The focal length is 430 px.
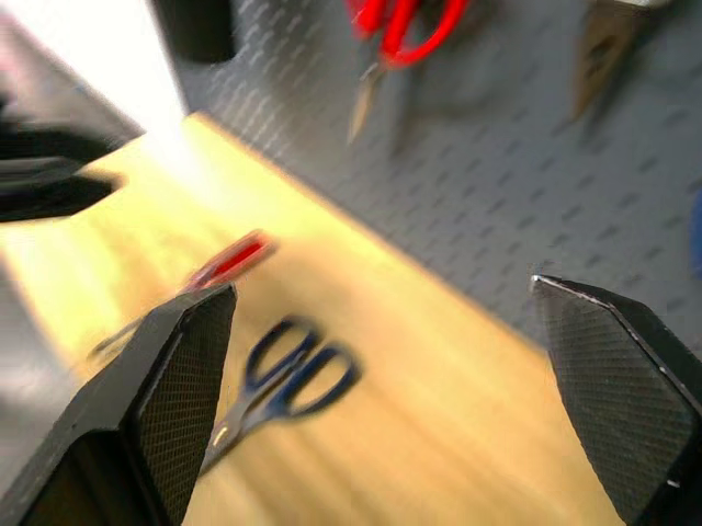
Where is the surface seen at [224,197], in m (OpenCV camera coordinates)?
(-0.143, -0.075, 0.507)

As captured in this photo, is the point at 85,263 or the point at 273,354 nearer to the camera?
the point at 273,354

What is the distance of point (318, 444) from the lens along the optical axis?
1.049 ft

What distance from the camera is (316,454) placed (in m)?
0.315

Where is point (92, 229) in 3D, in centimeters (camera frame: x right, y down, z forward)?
(-28.9, -3.7, 48.8)

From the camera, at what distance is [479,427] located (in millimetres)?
319

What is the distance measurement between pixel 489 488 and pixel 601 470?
0.250 meters

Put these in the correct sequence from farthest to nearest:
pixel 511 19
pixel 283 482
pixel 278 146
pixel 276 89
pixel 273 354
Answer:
pixel 278 146
pixel 276 89
pixel 273 354
pixel 283 482
pixel 511 19

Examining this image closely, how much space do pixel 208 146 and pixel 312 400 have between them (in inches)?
15.46

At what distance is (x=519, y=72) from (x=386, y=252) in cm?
22.8

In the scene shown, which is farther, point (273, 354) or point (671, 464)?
point (273, 354)

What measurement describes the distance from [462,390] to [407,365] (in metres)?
0.047

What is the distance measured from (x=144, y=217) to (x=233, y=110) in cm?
17.6

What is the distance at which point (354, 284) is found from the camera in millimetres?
410

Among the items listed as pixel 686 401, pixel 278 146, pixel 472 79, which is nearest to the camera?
pixel 686 401

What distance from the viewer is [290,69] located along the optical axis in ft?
1.278

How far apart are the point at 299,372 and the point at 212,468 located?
0.311 feet

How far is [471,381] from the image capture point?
341 mm

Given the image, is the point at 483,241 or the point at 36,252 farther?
the point at 36,252

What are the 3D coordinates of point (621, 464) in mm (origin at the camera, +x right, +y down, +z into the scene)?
(46, 34, 72)

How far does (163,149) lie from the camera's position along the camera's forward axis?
1.912 ft

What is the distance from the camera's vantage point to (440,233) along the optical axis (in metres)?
0.375

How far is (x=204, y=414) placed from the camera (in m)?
0.081
